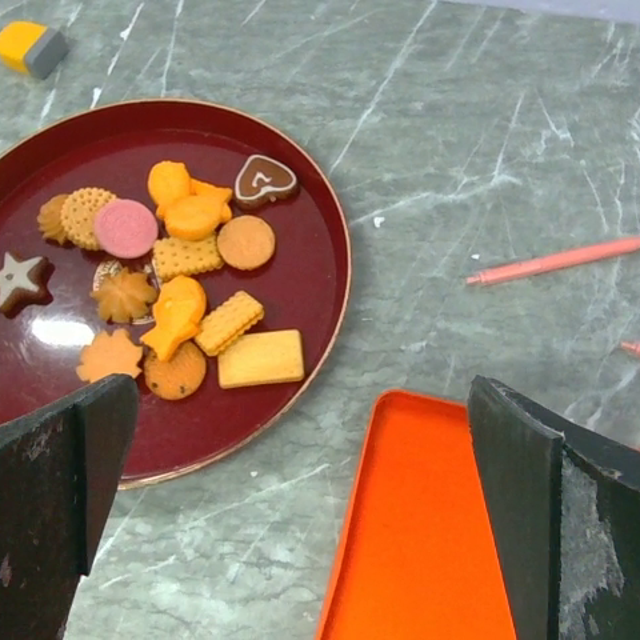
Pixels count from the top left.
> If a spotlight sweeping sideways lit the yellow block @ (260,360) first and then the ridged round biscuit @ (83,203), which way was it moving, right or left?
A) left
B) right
A
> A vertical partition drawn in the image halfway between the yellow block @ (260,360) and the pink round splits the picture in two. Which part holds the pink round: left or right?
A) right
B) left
B
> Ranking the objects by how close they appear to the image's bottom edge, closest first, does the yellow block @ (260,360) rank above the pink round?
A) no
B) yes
B
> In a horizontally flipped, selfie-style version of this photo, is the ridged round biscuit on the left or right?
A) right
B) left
A
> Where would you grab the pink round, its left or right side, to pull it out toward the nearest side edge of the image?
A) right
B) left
B
